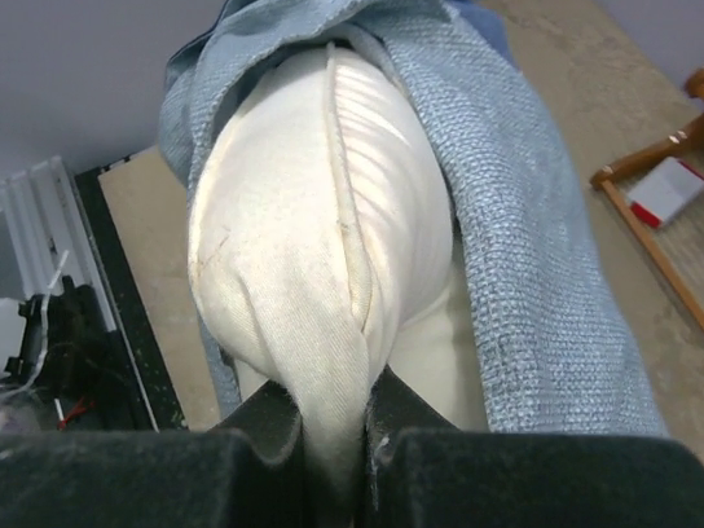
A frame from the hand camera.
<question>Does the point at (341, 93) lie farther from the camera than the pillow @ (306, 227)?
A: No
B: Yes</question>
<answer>B</answer>
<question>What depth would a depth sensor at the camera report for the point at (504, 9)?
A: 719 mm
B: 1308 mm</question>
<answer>A</answer>
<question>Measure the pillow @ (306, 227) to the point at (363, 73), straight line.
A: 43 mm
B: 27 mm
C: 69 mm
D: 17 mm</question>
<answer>C</answer>
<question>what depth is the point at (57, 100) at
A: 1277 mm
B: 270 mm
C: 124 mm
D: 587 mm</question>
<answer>D</answer>
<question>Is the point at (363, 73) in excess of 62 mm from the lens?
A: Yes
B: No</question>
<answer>A</answer>
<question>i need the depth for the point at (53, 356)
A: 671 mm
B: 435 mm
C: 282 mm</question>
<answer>B</answer>
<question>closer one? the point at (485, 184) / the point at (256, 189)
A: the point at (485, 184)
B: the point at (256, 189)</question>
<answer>B</answer>
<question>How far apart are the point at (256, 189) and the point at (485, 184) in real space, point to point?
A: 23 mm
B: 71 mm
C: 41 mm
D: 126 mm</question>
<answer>B</answer>
